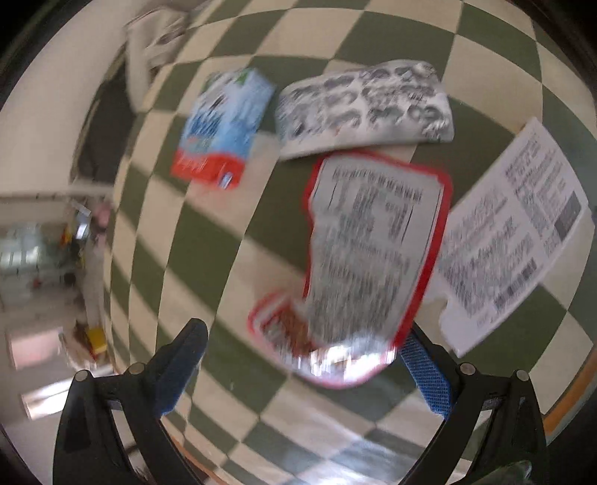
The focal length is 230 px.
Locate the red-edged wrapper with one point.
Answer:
(373, 257)

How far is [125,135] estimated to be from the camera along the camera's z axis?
64.9 cm
